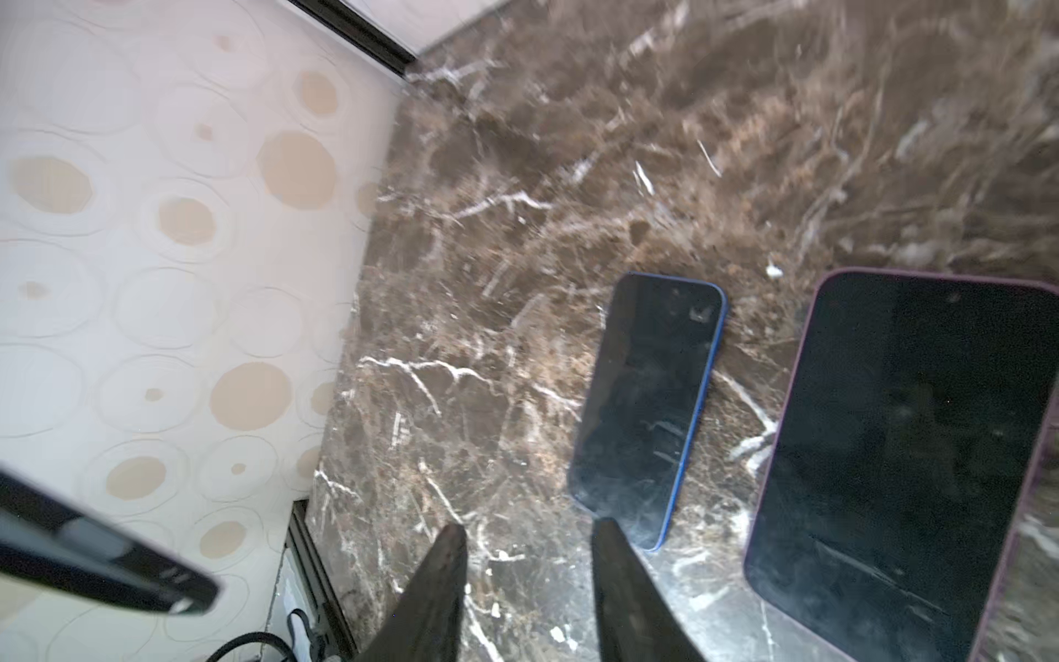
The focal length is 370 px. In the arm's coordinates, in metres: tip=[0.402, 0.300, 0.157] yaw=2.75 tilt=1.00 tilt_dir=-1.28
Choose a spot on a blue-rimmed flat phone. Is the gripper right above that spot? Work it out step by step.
Blue-rimmed flat phone: at (647, 412)
Going straight down, the gripper lands at: (720, 480)
Offset right in the image ≈ -0.033 m
Offset up in the image ≈ 0.034 m
Image right, in the arm's axes = (cos(yaw), sin(yaw)) = (cos(2.75), sin(2.75)) = (-0.924, 0.382)
Image up, in the arm's axes = (-sin(yaw), cos(yaw)) = (-0.382, -0.924)
Move = offset right · image right + offset up · image up = -0.033 · (-0.924, 0.382) + 0.034 · (-0.382, -0.924) = (0.018, -0.044) m
Target = tip + move = (0.402, 0.300) + (0.018, -0.044) = (0.420, 0.256) m
Length of the move = √(0.018² + (-0.044)²) = 0.048 m
Lined up (within 0.02 m)? 0.048 ≥ 0.02, so no
